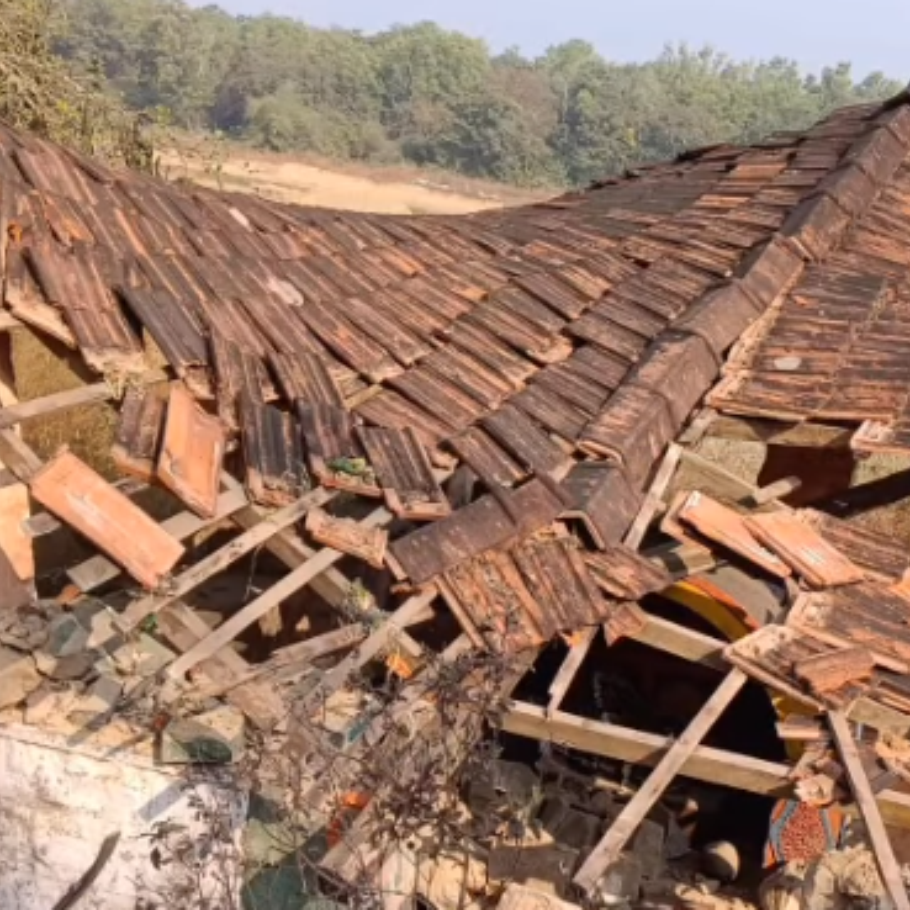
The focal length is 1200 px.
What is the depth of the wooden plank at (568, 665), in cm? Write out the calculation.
Endpoints: (587, 627), (548, 715)
Actual size ≈ 40.3 cm
Size in the image = sqrt((587 - 548)^2 + (715 - 627)^2) = 96 px
Depth = focal length * actual size / size in the image = 1200 * 40.3 / 96 = 503.8 cm
